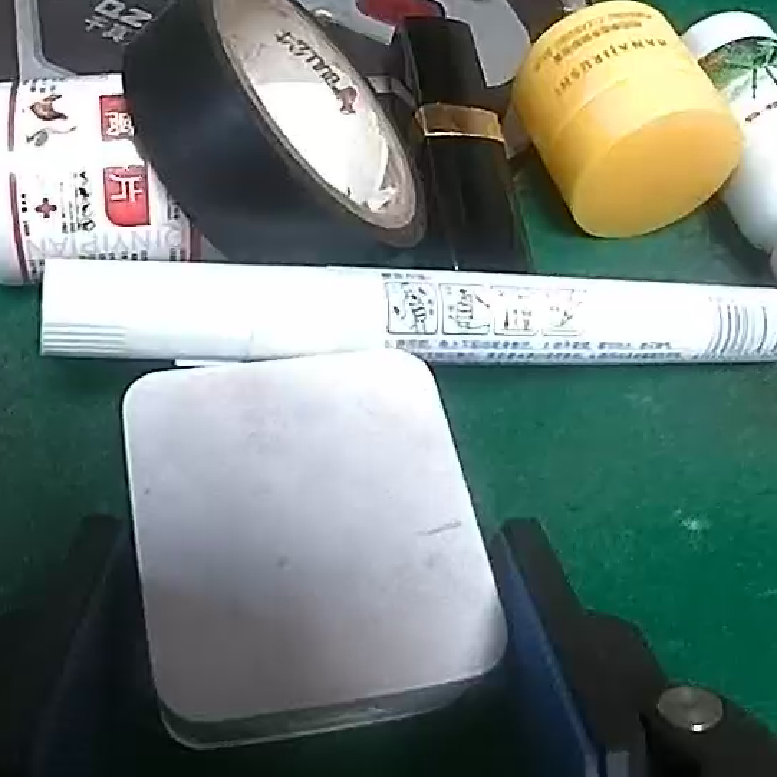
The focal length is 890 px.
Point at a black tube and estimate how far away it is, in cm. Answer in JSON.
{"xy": [466, 151], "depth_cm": 16.2}
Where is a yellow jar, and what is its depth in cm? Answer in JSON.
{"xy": [631, 122], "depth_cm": 15.0}
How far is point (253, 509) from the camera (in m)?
0.109
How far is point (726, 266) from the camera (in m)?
0.177
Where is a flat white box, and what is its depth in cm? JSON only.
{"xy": [315, 553], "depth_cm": 10.7}
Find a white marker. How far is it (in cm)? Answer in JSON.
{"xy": [422, 316], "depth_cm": 12.7}
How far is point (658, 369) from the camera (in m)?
0.158
